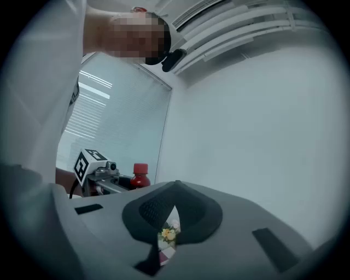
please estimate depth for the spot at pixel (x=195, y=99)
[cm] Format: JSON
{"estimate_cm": 105.8}
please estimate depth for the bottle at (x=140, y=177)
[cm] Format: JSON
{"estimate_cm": 15.6}
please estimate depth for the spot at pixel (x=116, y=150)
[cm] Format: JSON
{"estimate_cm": 66.2}
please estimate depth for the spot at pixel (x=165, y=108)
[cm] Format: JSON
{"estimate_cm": 106.8}
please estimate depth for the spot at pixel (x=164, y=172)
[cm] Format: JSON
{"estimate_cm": 100.6}
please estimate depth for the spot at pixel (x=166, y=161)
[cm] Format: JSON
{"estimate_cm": 102.0}
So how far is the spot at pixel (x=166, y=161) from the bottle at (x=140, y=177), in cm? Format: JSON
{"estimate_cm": 88.9}
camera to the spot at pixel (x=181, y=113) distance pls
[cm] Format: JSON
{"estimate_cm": 120.5}
